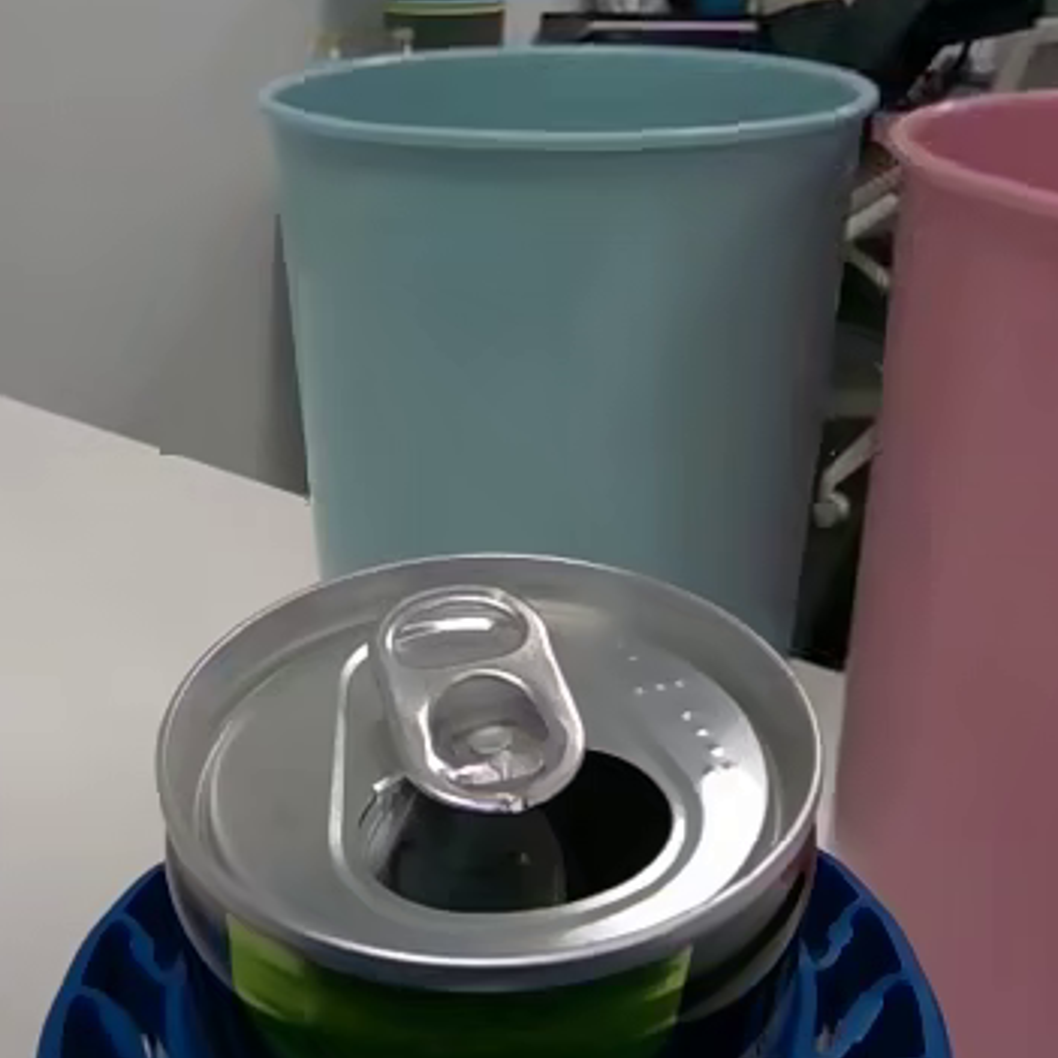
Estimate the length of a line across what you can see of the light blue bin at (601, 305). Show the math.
Real span ≈ 14.2 cm
Edges: (291, 276), (827, 359)
Span in the image = √((827 - 291)² + (359 - 276)²) = 542 px
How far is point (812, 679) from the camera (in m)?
0.447
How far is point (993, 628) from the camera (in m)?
0.231
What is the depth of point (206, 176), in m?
1.700
